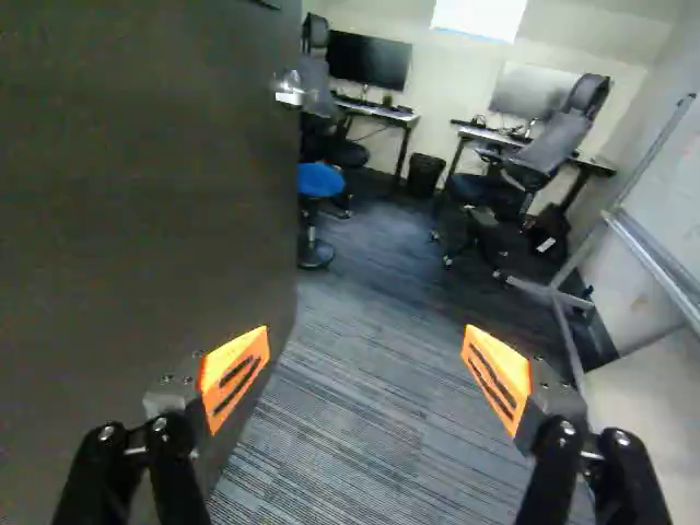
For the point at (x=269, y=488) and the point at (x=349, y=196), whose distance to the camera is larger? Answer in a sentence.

Between the point at (x=269, y=488) and the point at (x=349, y=196), the greater distance from the camera belongs to the point at (x=349, y=196).

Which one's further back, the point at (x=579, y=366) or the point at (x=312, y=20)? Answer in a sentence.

In terms of distance to the camera, between the point at (x=579, y=366) and the point at (x=312, y=20) the larger belongs to the point at (x=312, y=20).

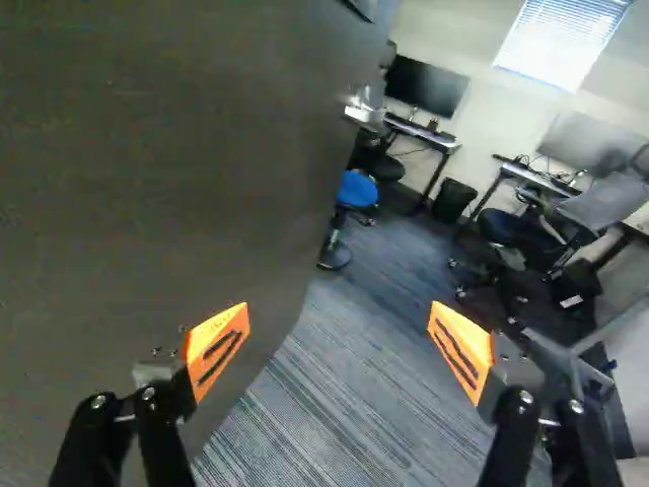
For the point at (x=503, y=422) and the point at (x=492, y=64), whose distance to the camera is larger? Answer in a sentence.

Between the point at (x=503, y=422) and the point at (x=492, y=64), the greater distance from the camera belongs to the point at (x=492, y=64).

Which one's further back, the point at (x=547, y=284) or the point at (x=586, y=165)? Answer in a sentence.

In terms of distance to the camera, between the point at (x=547, y=284) and the point at (x=586, y=165) the larger belongs to the point at (x=547, y=284).

